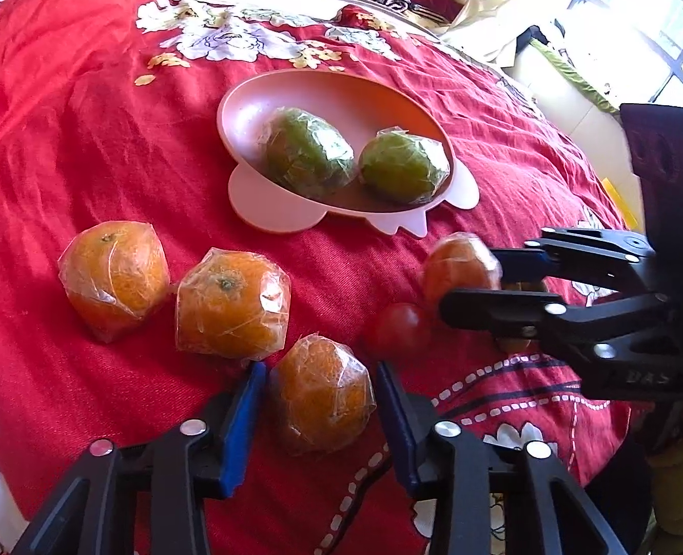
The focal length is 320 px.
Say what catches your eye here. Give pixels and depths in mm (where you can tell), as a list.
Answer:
- small red tomato [398,327]: 129 mm
- pink bowl [267,92]: 177 mm
- bright window [653,32]

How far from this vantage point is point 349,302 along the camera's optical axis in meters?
0.137

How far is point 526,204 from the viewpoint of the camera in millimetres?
217

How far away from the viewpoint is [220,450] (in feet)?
0.218

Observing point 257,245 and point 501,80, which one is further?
point 501,80

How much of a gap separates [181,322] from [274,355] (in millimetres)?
38

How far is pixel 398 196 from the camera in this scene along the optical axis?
169mm

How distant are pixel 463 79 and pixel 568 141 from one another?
244 millimetres

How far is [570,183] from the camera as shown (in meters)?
0.352

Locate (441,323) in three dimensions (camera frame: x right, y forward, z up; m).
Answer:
(0.048, 0.147, -0.022)

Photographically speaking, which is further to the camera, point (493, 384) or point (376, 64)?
point (376, 64)

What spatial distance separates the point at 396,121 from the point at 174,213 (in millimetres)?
171

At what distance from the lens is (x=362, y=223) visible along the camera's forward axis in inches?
6.33

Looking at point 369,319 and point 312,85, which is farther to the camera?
point 312,85

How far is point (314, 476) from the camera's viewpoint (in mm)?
95

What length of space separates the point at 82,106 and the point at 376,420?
0.263 meters

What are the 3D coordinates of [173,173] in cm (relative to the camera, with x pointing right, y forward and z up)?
(-8.2, 13.5, 5.3)

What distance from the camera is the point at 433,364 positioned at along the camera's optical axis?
0.136 meters
